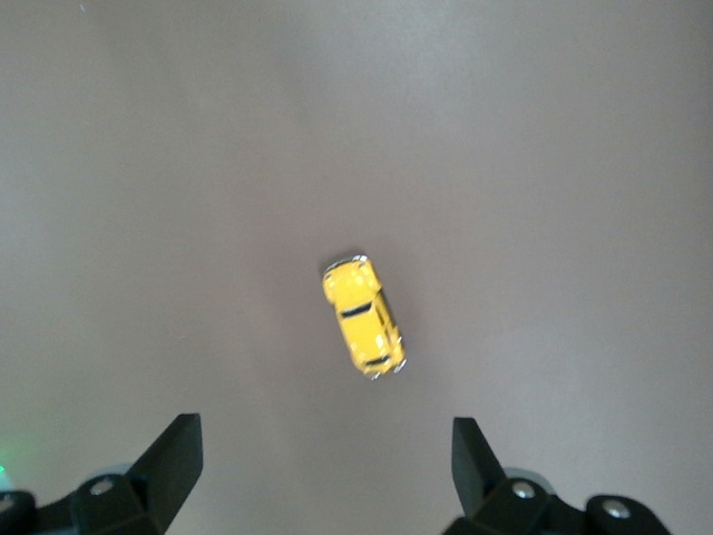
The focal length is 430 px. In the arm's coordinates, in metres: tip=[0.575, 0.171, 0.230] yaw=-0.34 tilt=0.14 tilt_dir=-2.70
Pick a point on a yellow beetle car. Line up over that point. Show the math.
Yellow beetle car: at (350, 281)
Spot straight below the gripper: (369, 285)
Gap right in the picture ~ -0.016 m
Gap up in the picture ~ 0.004 m
Picture right, in the arm's axes = (cos(yaw), sin(yaw)) = (cos(-0.34), sin(-0.34)) = (0.943, -0.333)
Picture up, in the arm's axes = (-sin(yaw), cos(yaw)) = (0.333, 0.943)
Move = gap right * picture right + gap up * picture up = -0.016 * (0.943, -0.333) + 0.004 * (0.333, 0.943) = (-0.014, 0.009) m
Target = tip + move = (0.575, 0.171) + (-0.014, 0.009) = (0.561, 0.180) m
Length of the move = sqrt((-0.014)**2 + 0.009**2) = 0.017 m
Already lined up (within 0.02 m)? 0.017 < 0.02, so yes
